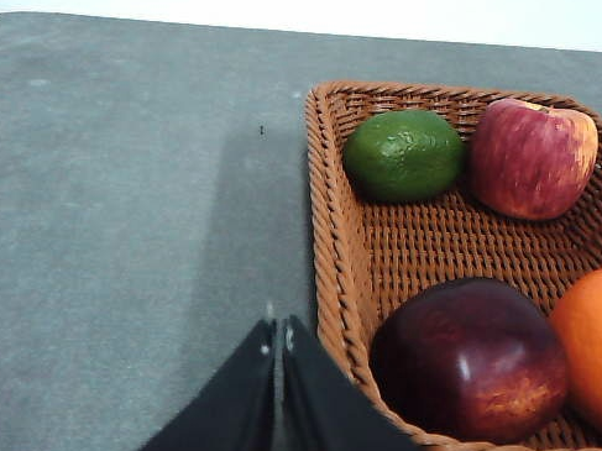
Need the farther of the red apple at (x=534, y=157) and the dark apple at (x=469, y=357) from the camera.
The red apple
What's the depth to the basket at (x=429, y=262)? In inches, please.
12.6in
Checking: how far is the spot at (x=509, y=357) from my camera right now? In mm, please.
193mm
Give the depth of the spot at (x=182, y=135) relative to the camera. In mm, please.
445mm
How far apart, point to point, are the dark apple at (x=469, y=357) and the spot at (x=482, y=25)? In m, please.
0.631m
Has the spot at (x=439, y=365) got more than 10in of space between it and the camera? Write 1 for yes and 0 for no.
0
